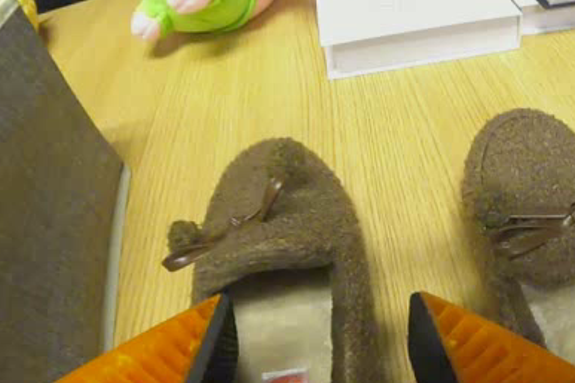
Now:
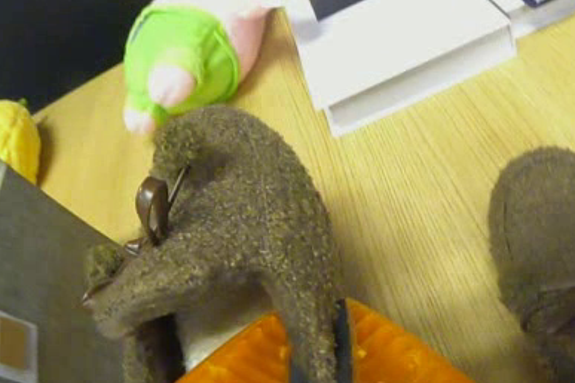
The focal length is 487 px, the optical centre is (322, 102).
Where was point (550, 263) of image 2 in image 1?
[522, 197]
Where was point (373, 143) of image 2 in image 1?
[366, 91]
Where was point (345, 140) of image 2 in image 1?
[339, 83]
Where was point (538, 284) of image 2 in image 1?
[508, 211]
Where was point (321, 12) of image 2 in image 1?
out of view
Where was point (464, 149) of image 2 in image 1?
[449, 112]
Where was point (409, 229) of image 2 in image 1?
[379, 170]
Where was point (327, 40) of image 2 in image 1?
out of view
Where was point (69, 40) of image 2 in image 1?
out of view
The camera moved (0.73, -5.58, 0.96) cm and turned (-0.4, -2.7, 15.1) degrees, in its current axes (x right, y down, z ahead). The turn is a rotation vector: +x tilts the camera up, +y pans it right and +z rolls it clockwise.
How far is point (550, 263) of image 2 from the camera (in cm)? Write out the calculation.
Same point in image 1: (522, 197)
Lens distortion: too large to triangulate
Depth ≈ 17.2 cm
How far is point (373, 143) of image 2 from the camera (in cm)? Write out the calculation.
Same point in image 1: (366, 91)
Lens distortion: too large to triangulate
Depth ≈ 35.9 cm
